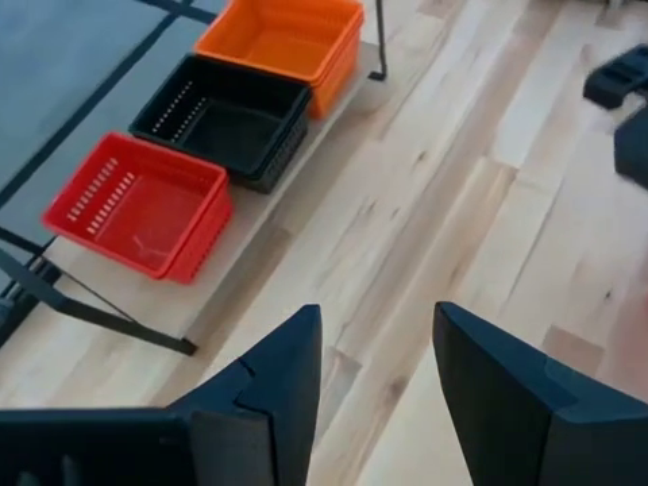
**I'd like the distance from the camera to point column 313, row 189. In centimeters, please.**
Depth: 50.4 centimeters.

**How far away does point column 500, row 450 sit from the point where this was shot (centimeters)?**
Point column 500, row 450 sits about 7.1 centimeters away.

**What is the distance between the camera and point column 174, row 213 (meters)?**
The camera is 0.459 meters from point column 174, row 213.

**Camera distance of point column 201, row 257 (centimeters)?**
41.6 centimeters from the camera.

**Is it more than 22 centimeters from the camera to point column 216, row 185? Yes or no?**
yes

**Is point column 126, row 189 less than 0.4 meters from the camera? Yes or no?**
no

